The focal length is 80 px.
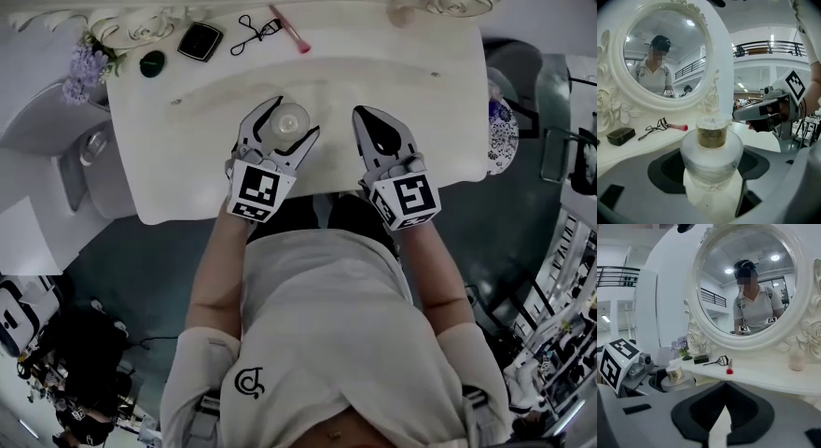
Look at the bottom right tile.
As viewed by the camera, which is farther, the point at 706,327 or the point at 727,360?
the point at 706,327

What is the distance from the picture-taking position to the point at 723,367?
277mm

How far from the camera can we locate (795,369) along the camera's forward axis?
14.5cm

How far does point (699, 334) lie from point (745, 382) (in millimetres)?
306

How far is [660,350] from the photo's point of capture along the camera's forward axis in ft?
3.042

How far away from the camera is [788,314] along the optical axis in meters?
0.171

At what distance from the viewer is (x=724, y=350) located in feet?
1.120

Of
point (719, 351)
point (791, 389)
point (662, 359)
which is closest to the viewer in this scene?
point (791, 389)

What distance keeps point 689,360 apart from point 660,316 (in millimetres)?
745

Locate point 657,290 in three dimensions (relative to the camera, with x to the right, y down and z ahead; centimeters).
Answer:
(-64.4, -55.5, 93.8)

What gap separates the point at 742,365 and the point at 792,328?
0.196 m

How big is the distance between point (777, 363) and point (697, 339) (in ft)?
1.191

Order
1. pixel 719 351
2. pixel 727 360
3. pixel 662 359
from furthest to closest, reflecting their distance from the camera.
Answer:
pixel 662 359 > pixel 719 351 > pixel 727 360

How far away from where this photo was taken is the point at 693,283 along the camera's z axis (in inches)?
16.93

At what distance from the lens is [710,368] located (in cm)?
28.8

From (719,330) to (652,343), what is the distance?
91.2 cm

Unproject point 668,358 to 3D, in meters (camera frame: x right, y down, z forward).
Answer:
(-0.373, 0.199, 0.746)

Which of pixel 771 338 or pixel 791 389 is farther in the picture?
pixel 771 338

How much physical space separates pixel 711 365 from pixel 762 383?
19.4 cm

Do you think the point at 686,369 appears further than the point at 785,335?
Yes

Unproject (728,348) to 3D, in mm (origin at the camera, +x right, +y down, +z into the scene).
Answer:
(74, 51, 323)

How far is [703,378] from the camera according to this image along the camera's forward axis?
30.9cm

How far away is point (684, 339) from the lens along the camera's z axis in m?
0.515
